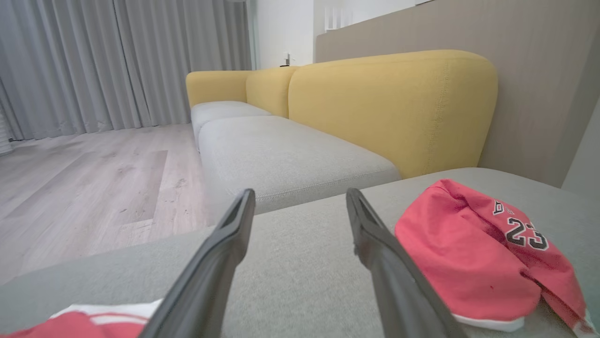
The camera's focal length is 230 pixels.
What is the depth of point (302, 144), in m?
0.83
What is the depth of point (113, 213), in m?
1.10
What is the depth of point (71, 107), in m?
2.64
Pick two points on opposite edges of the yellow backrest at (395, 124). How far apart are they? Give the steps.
Real size: about 43.4 cm
Opposite edges: (388, 55), (400, 172)
Apparent size = sqrt((400 - 388)^2 + (172 - 55)^2) = 118 px
